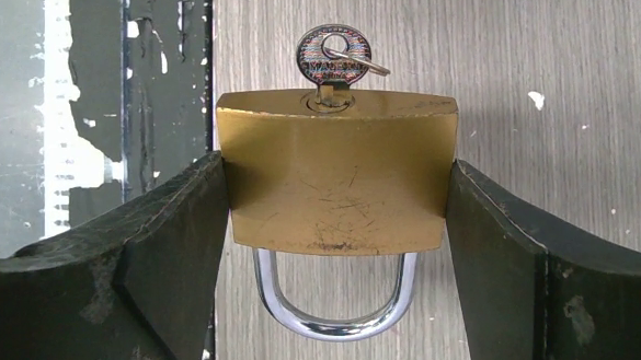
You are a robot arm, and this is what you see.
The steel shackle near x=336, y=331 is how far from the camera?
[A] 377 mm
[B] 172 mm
[B] 172 mm
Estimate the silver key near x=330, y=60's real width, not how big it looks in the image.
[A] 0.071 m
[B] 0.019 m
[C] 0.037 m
[B] 0.019 m
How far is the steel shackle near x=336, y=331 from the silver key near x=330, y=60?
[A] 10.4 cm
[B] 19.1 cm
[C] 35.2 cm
[A] 10.4 cm
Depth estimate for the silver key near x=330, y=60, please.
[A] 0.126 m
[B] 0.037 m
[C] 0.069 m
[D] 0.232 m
[A] 0.126 m
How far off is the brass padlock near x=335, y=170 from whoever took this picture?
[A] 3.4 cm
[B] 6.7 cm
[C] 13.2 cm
[C] 13.2 cm
